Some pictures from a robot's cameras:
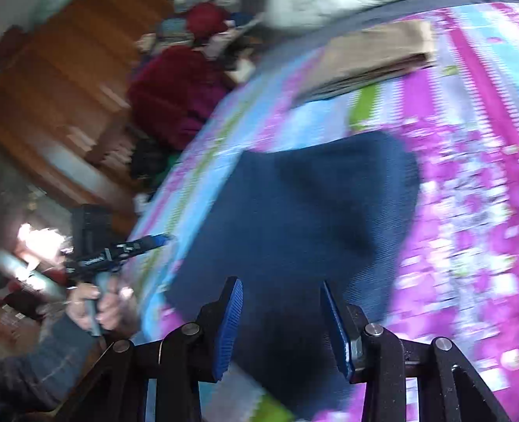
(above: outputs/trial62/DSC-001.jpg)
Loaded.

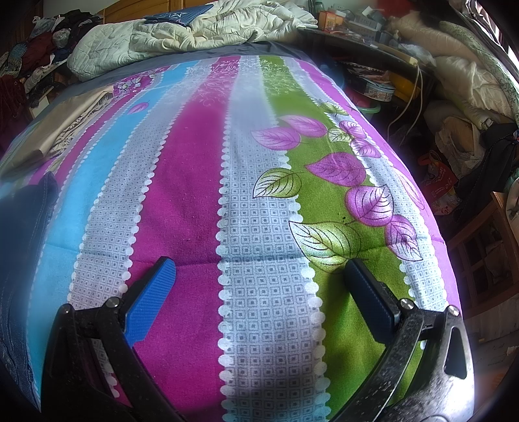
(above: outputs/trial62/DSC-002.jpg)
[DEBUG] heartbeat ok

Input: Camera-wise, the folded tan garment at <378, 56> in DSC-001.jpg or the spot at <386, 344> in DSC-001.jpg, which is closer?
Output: The spot at <386, 344> in DSC-001.jpg.
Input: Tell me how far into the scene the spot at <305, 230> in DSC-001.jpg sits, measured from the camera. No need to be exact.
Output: About 25cm.
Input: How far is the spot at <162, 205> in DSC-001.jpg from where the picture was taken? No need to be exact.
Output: About 74cm.
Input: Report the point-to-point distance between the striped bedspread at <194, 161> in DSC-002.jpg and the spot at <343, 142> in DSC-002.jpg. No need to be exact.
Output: About 13cm.
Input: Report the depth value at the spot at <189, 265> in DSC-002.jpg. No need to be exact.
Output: About 10cm.
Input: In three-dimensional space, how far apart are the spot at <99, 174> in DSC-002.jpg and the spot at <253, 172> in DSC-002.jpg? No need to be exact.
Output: About 14cm.
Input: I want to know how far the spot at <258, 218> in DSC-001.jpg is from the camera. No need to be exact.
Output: About 32cm.
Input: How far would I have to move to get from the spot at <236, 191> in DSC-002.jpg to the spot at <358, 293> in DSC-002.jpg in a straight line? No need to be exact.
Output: About 9cm.
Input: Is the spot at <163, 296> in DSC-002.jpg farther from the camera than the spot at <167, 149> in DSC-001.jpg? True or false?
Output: False.
